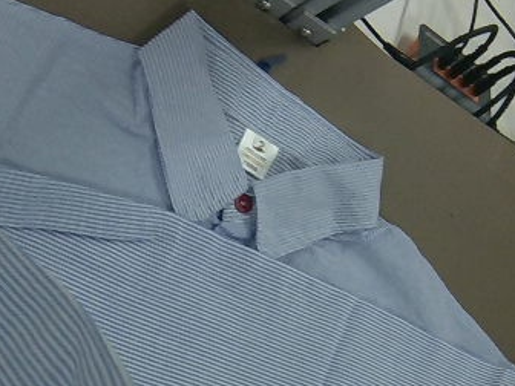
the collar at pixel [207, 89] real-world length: 158 millimetres
